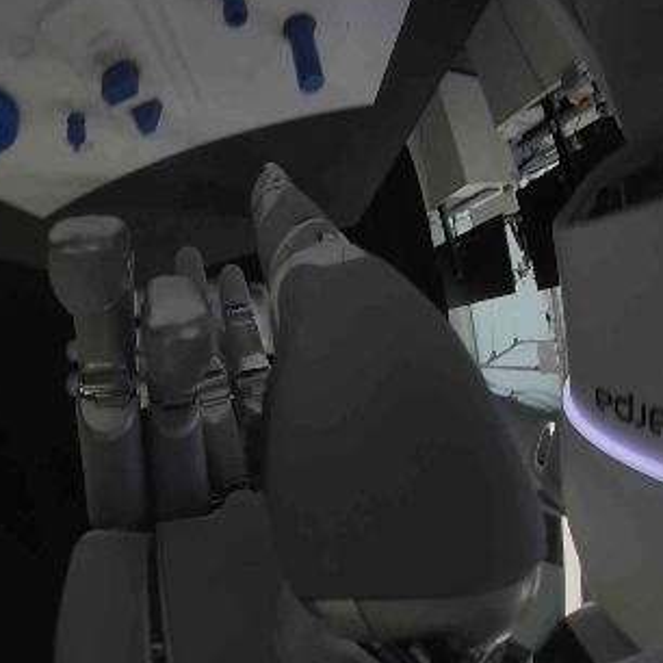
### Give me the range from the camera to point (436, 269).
about 1450 millimeters

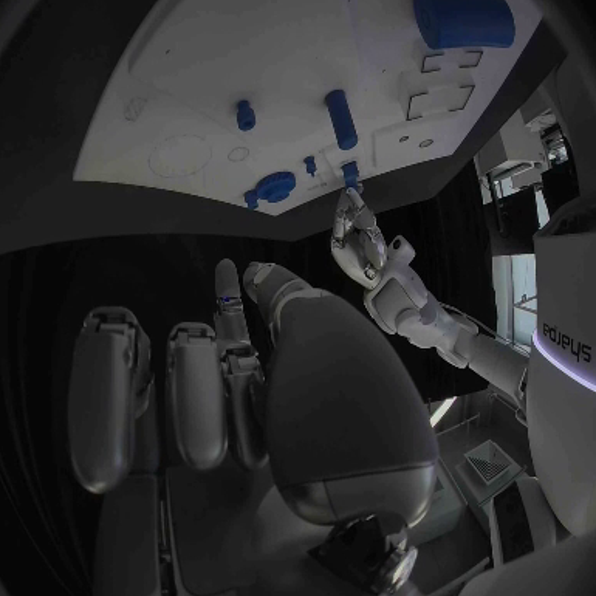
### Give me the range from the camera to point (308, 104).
about 144 millimeters

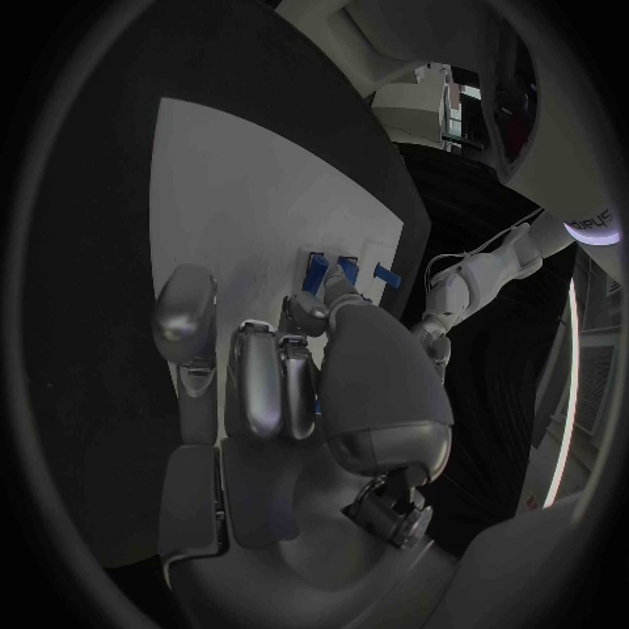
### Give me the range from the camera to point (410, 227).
about 374 millimeters

